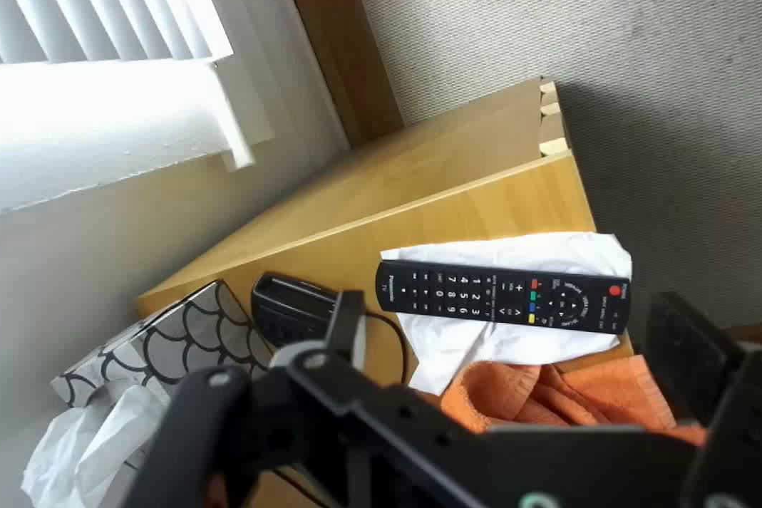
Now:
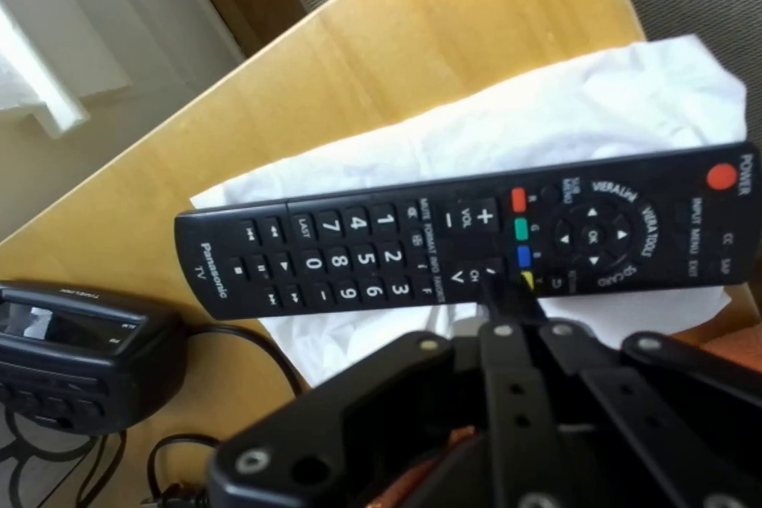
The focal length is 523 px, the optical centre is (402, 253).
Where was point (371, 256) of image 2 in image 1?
[466, 295]
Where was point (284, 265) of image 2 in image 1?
[425, 291]
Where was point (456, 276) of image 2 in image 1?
[501, 310]
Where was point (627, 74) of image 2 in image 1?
[586, 242]
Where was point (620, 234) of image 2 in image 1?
[573, 305]
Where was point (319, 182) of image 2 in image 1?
[445, 257]
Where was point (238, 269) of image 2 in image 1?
[403, 289]
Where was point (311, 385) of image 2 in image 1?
[415, 352]
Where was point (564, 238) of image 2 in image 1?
[550, 302]
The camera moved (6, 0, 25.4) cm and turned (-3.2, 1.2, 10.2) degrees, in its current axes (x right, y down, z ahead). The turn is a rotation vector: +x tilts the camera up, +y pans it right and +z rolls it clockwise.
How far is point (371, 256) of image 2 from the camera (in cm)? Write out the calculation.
Same point in image 1: (466, 295)
Lens distortion: small
Corrected for the turn = (466, 295) rotated by (3.2, -1.2, -10.2) degrees = (459, 255)
Shift in x = 459 - 371 = 88 px
Pixels from centre = 459 - 402 = 57 px
Depth = (focal length * move right - pixels from centre * move ahead) / shift = (523 * 6 - 57 * 25.4) / 88 = (3138 - 1447.8) / 88 = 1690.2 / 88 = 19.2 cm
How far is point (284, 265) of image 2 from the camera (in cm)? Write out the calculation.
Same point in image 1: (425, 291)
Lens distortion: small
Corrected for the turn = (425, 291) rotated by (3.2, -1.2, -10.2) degrees = (418, 258)
Shift in x = 418 - 284 = 134 px
Pixels from centre = 418 - 402 = 16 px
Depth = (focal length * move right - pixels from centre * move ahead) / shift = (523 * 6 - 16 * 25.4) / 134 = (3138 - 406.4) / 134 = 2731.6 / 134 = 20.4 cm
